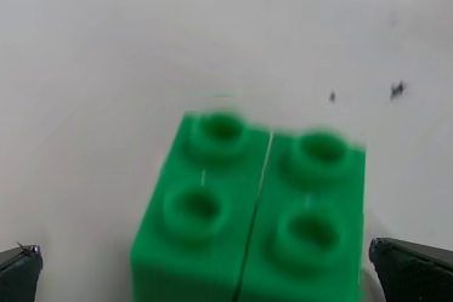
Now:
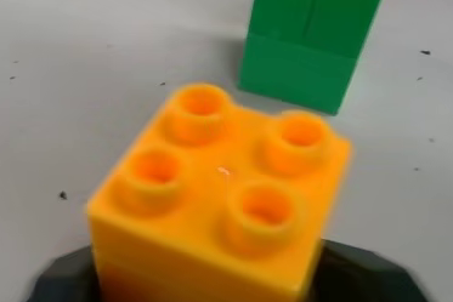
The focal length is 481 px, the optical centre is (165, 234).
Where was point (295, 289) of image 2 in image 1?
moved
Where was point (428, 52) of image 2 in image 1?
out of view
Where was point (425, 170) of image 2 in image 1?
out of view
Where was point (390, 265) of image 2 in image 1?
on the gripper
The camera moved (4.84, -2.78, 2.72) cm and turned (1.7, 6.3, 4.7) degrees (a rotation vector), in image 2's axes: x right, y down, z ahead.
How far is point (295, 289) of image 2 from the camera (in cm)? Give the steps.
Match in image 1: it moved, so can't triangulate
Depth ≈ 6.5 cm
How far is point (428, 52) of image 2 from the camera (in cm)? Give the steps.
Match in image 1: out of view, so can't triangulate
Depth ≈ 16.4 cm
